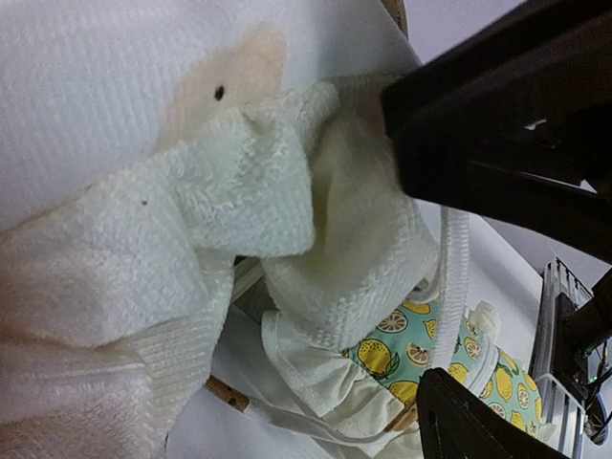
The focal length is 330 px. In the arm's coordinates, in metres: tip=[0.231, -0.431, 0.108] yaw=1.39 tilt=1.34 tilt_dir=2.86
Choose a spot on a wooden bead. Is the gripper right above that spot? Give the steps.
Wooden bead: at (227, 393)
Going straight down, the gripper lands at: (229, 445)
Gap right in the picture ≈ -0.005 m
Gap up in the picture ≈ 0.032 m
Picture right, in the arm's axes = (cos(yaw), sin(yaw)) = (cos(1.39), sin(1.39)) = (0.180, 0.984)
Picture up, in the arm's axes = (-sin(yaw), cos(yaw)) = (-0.984, 0.180)
Move = gap right × picture right + gap up × picture up = -0.005 × (0.180, 0.984) + 0.032 × (-0.984, 0.180) = (-0.032, 0.001) m
New position = tip + move = (0.231, -0.431) + (-0.032, 0.001) = (0.199, -0.430) m
Length of the move = √((-0.032)² + 0.001²) = 0.032 m
Lined up (within 0.02 m)? 0.032 ≥ 0.02, so no
